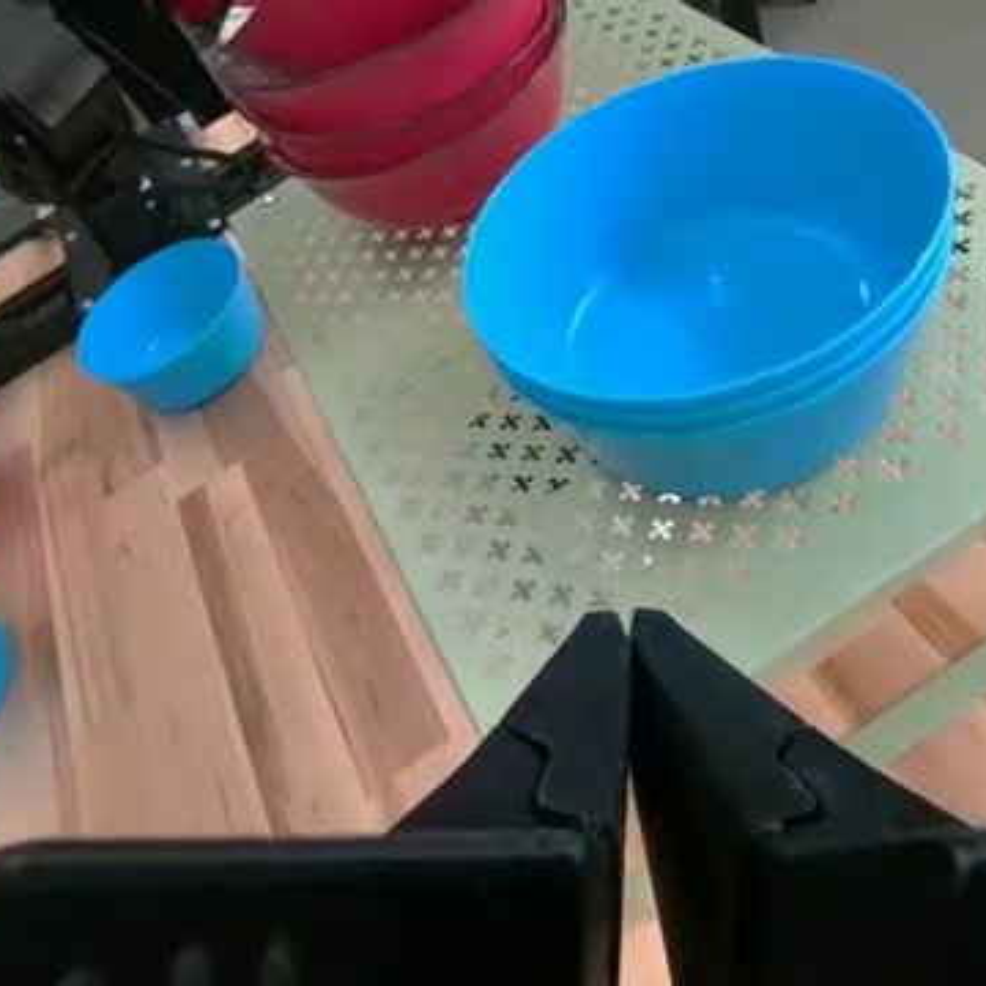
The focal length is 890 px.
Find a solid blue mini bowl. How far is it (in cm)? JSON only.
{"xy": [680, 272], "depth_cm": 25.9}
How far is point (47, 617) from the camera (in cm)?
50.3
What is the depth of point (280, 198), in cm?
39.9
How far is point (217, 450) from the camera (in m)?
0.534
